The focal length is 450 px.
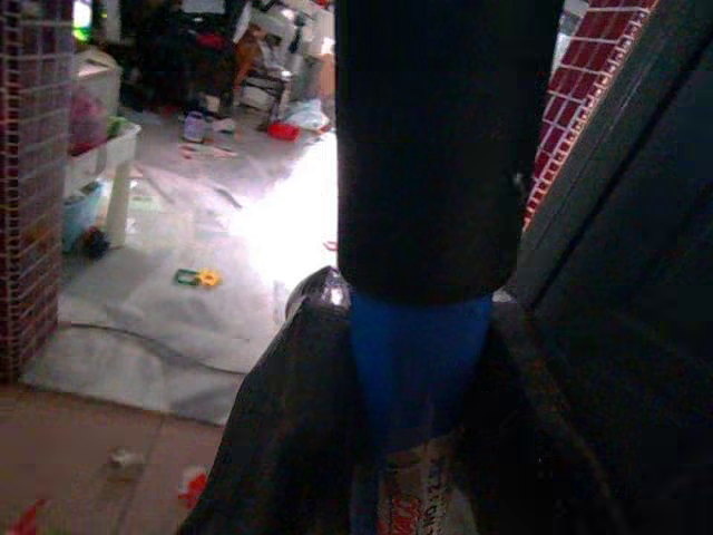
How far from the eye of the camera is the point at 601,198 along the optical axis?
0.853 metres

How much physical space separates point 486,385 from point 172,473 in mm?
1034

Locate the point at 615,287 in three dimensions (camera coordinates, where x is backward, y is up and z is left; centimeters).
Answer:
(-85.9, -5.2, -48.8)

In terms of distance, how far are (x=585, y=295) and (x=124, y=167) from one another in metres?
1.280

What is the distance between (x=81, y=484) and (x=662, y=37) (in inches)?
50.66

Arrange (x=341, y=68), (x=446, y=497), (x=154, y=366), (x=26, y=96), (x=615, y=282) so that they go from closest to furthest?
(x=341, y=68)
(x=446, y=497)
(x=26, y=96)
(x=615, y=282)
(x=154, y=366)

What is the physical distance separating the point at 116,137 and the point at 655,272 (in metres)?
1.311

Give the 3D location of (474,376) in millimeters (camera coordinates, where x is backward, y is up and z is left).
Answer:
(-69, -18, -18)

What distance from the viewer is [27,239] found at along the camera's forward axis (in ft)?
2.798

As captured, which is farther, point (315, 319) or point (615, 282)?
point (615, 282)

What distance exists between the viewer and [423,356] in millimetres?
61

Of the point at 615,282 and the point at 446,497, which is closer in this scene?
the point at 446,497

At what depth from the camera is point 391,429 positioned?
6.9cm

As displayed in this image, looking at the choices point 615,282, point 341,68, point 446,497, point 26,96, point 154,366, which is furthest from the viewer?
point 154,366

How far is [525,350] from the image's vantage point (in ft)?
0.218

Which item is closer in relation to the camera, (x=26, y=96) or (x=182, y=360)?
(x=26, y=96)

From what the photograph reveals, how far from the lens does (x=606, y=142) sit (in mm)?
808

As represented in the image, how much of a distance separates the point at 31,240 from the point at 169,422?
1.556ft

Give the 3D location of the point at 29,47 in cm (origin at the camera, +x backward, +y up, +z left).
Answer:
(-70.4, 32.5, 50.4)

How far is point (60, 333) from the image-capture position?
43.89 inches

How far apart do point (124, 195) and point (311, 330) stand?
1529 millimetres

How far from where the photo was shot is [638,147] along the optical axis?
80.1 cm

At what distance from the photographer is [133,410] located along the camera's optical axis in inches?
39.84
